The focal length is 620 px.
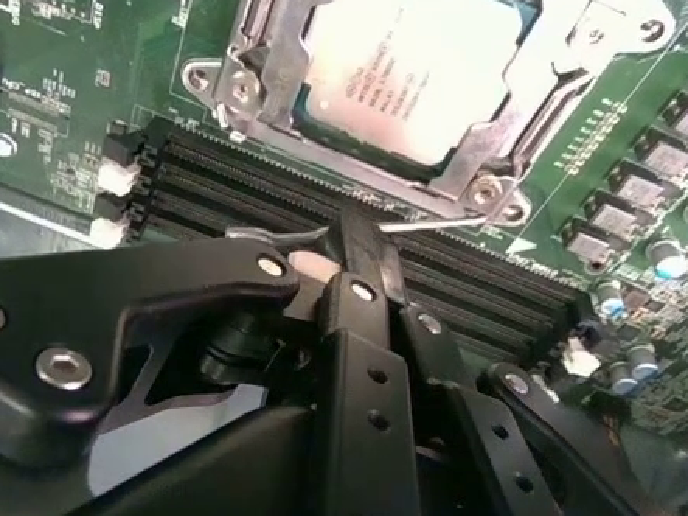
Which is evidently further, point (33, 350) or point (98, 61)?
point (98, 61)

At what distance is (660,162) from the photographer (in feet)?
0.52

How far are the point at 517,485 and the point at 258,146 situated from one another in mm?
122

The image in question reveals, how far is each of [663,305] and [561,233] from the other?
4.4 centimetres

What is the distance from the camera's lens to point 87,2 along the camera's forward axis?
155mm

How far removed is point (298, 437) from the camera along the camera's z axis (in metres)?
0.08

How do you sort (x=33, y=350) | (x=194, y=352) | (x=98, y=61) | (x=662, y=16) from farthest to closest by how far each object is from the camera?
1. (x=98, y=61)
2. (x=662, y=16)
3. (x=194, y=352)
4. (x=33, y=350)

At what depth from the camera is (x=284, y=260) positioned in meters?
0.12

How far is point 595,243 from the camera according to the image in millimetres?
176

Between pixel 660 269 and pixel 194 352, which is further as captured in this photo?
pixel 660 269

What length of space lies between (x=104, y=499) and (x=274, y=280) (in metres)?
0.05

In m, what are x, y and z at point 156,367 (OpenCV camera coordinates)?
(-0.030, 0.017, 0.095)

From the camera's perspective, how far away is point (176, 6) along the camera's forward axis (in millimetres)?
154

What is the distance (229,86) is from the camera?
0.16 meters

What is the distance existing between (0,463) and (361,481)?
0.132 feet

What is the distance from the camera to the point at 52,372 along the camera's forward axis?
2.63 inches

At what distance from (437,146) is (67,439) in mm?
121

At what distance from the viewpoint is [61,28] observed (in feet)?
0.53

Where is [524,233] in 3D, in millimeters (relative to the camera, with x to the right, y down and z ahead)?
(53, -7, 185)

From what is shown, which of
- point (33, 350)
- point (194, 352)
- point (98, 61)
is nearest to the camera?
point (33, 350)

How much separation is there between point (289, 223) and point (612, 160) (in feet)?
0.30

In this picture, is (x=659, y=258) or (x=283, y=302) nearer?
(x=283, y=302)

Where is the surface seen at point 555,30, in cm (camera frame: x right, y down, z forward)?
(4.7, -5.1, 14.1)
